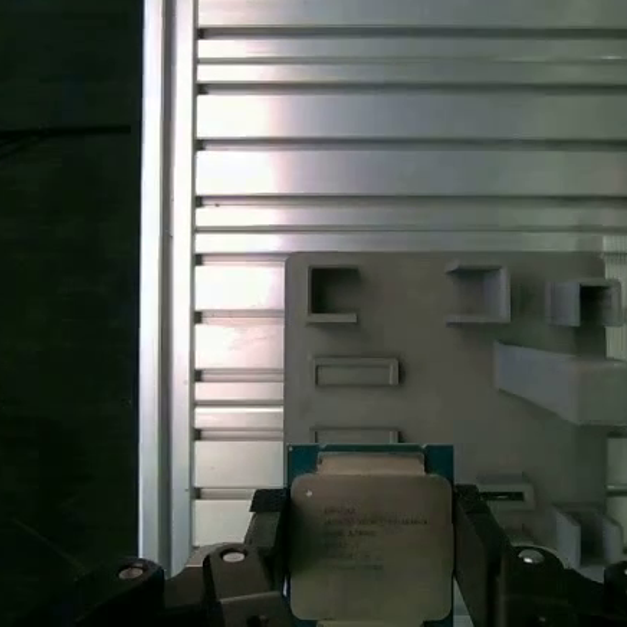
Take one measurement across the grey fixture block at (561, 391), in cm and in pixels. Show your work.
Actual size ≈ 2.8 cm
Opposite edges: (558, 414), (567, 354)
Apparent size = √((567 − 558)² + (414 − 354)²) = 61 px
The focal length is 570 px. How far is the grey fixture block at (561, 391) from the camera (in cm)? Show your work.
Distance = focal length × actual size ÷ apparent size = 570 × 2.8 ÷ 61 = 26.2 cm
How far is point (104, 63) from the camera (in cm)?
126.4
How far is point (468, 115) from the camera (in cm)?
39.8
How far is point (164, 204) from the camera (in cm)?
39.6
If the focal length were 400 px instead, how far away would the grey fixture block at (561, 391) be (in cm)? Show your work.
Distance = focal length × actual size ÷ apparent size = 400 × 2.8 ÷ 61 = 18.4 cm
